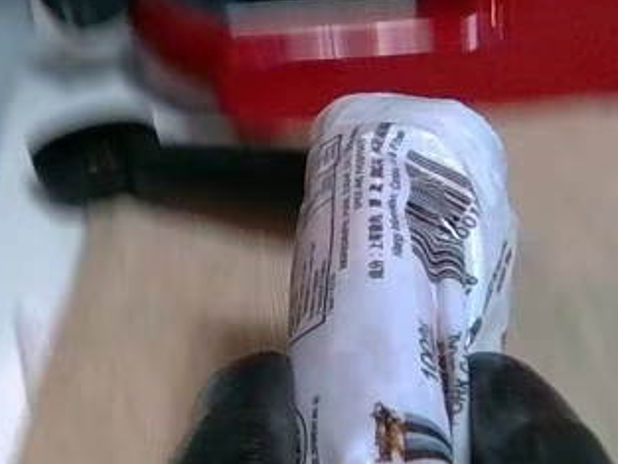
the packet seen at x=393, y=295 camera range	9 centimetres.
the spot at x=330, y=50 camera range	33 centimetres.
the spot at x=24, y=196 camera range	30 centimetres.
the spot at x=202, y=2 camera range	37 centimetres.
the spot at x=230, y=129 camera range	33 centimetres.
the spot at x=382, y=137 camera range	11 centimetres.
